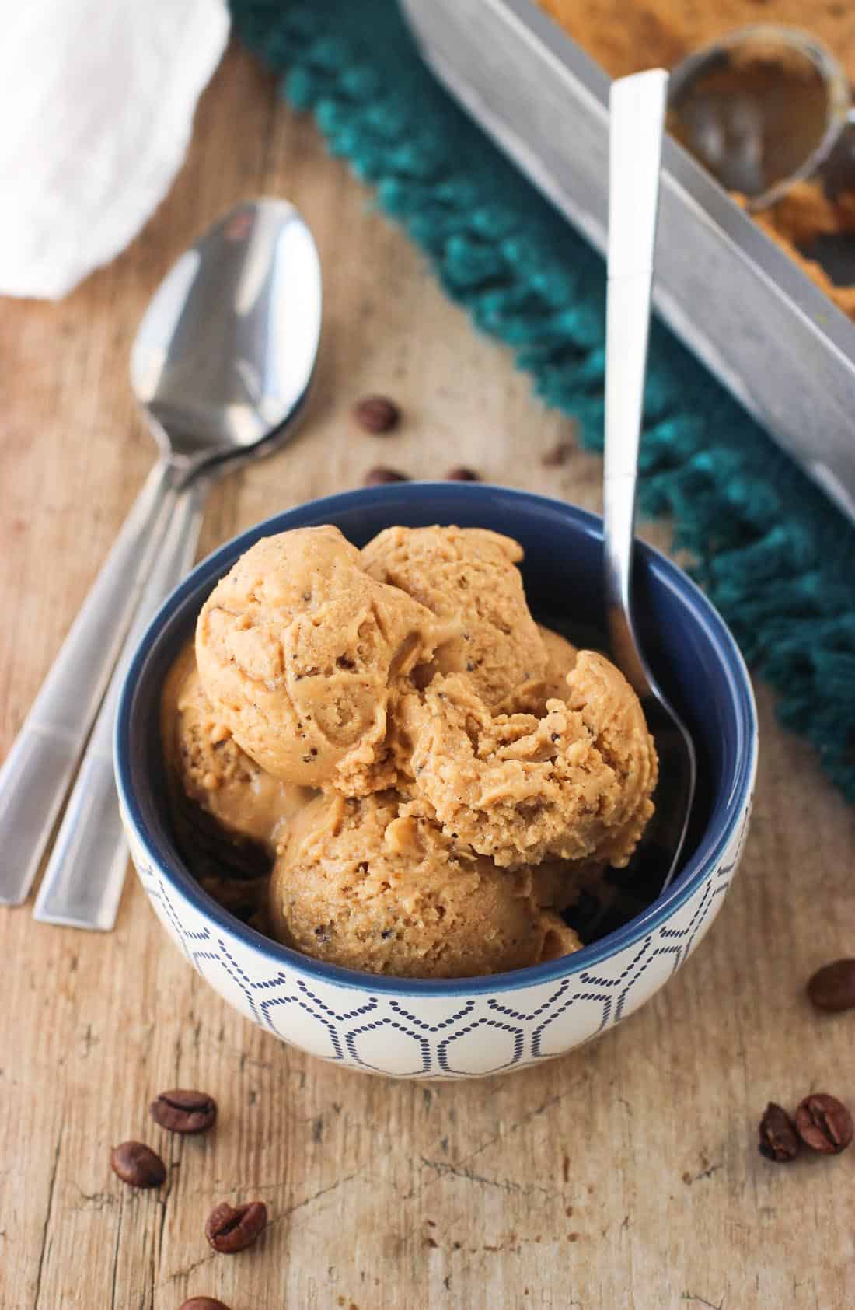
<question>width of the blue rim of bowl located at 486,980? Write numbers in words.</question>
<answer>eleven centimetres</answer>
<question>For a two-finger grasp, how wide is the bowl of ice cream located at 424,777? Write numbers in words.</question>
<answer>twelve centimetres</answer>
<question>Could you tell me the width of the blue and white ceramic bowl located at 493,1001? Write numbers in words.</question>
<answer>eleven centimetres</answer>
